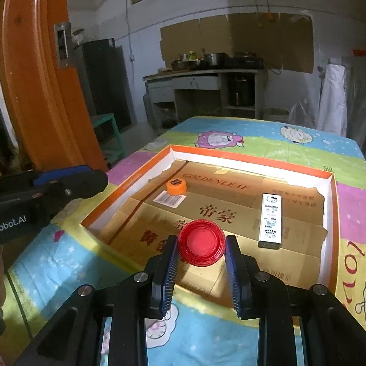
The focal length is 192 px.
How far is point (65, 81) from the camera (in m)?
0.24
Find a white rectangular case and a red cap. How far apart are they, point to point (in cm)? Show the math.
White rectangular case: pixel (271, 221), depth ≈ 21.2 cm
Red cap: pixel (202, 242), depth ≈ 11.5 cm
Difference across the image ≈ 8.0 cm
Depth difference = 21.2 - 11.5 = 9.7 cm
Total distance = √(difference across the image² + depth difference²) = √(8.0² + 9.7²) = 12.6 cm
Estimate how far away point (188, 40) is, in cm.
174.4
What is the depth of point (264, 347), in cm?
4.1
